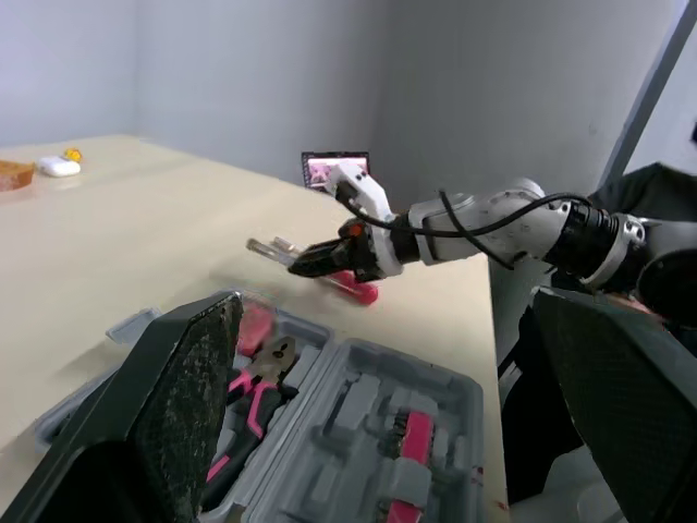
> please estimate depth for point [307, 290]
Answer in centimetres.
46.1
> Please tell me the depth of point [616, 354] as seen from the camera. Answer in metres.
0.072
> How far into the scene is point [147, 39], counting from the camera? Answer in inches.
35.4
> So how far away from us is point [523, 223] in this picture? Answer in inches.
13.7
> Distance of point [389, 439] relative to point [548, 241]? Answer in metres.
0.203
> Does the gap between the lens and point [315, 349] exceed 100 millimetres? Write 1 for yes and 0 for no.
1
